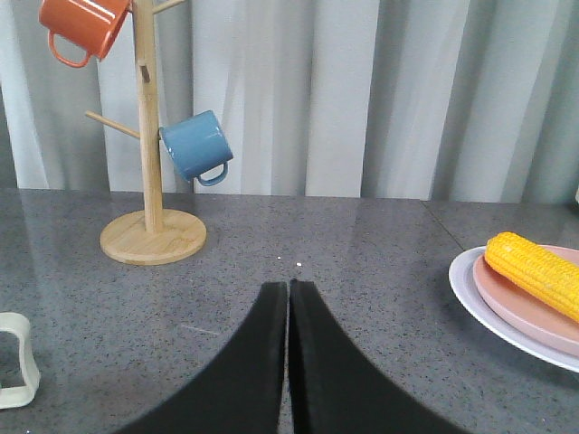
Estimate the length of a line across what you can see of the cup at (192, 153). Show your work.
Actual size ≈ 6.5 cm
Edges: (174, 162), (225, 139)
Size in the image = √((225 - 174)² + (162 - 139)²) = 56 px
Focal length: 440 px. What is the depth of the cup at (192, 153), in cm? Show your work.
Distance = focal length × actual size / size in the image = 440 × 6.5 / 56 = 51.1 cm
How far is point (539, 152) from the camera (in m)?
0.792
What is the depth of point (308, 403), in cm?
6.5
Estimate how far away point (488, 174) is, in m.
0.776
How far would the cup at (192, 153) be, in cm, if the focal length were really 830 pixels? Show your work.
Distance = focal length × actual size / size in the image = 830 × 6.5 / 56 = 96.3 cm
